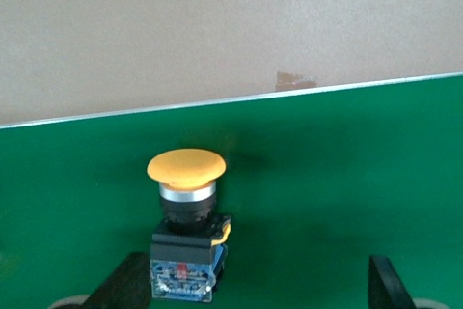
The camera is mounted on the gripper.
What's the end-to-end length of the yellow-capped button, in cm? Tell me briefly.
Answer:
Maybe 3.9 centimetres.
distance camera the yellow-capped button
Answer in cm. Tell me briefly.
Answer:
18.6 centimetres, roughly.
